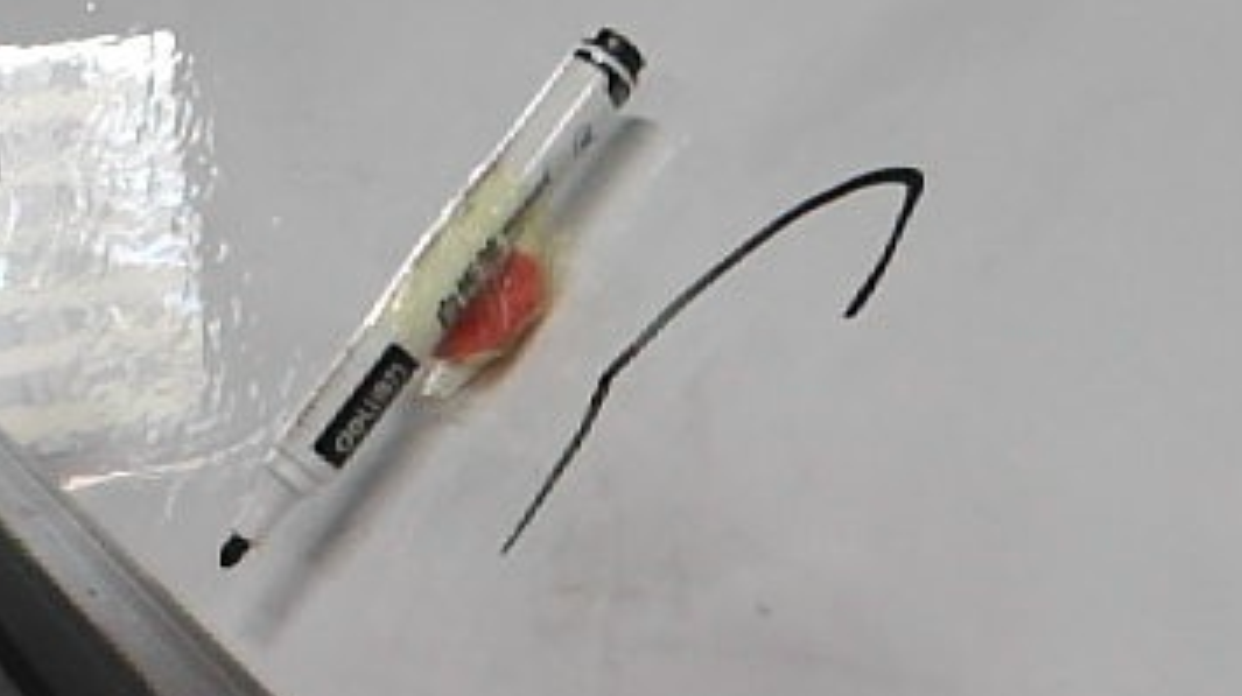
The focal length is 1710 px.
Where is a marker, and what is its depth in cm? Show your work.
Location: (568, 120)
Endpoints: (221, 555), (632, 42)
Span in the image = √((632 - 221)² + (555 - 42)²) = 657 px
Actual span ≈ 14.1 cm
Distance = focal length · actual span / span in the image = 1710 · 14.1 / 657 = 36.7 cm
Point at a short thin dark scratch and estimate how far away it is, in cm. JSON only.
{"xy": [904, 180], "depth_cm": 31.2}
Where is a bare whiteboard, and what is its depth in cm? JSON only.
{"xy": [1019, 669], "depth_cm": 25.2}
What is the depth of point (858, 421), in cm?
29.2
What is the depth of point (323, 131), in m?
0.46
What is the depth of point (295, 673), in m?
0.35
